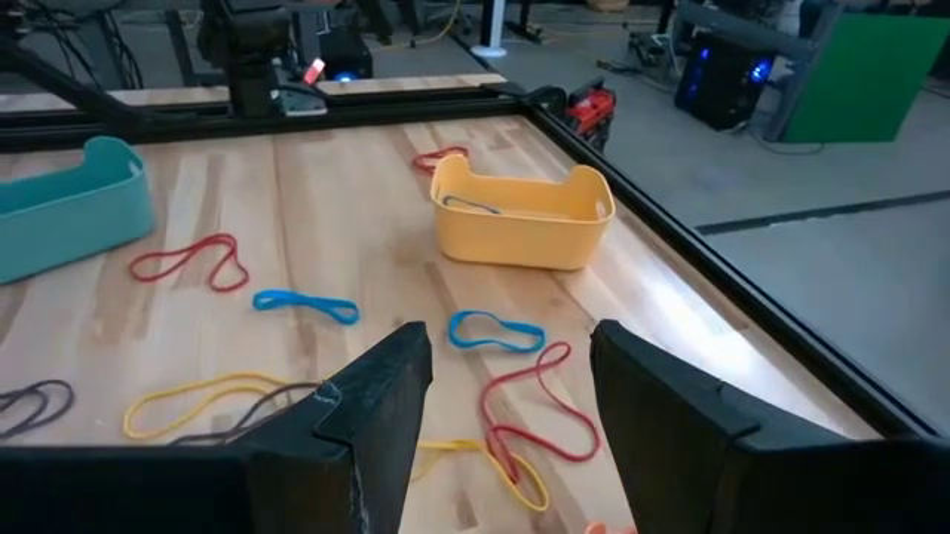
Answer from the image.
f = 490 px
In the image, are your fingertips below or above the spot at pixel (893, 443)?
Above
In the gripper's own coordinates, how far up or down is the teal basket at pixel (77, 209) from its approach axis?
Down 3.6 centimetres
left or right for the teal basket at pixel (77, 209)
Left
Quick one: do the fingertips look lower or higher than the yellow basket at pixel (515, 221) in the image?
Lower
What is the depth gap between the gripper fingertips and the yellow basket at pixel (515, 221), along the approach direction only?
~27.6 centimetres
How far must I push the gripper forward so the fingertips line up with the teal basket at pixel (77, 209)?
~26.1 centimetres
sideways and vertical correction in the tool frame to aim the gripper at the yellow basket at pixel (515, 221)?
Right 2.3 centimetres and down 4.9 centimetres
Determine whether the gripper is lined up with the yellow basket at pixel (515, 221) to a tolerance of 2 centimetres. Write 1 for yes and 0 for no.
0
